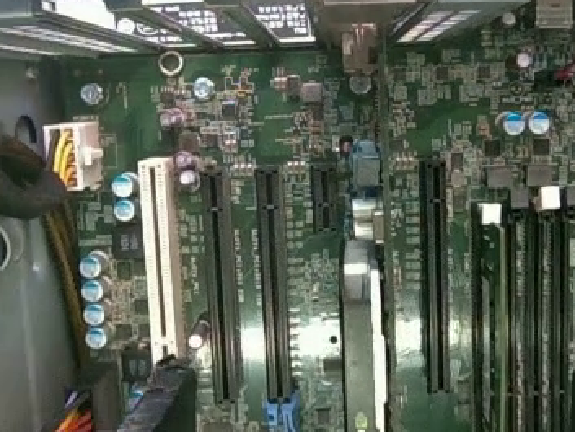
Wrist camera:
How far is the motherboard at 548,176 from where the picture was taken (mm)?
233 mm
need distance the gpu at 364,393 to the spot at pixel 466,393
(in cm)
9.1 cm
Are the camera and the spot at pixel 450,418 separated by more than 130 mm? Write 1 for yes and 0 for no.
1
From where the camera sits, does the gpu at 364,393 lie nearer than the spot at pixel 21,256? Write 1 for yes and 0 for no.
1
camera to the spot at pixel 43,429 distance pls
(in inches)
9.0 in
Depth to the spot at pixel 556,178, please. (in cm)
23.7 cm
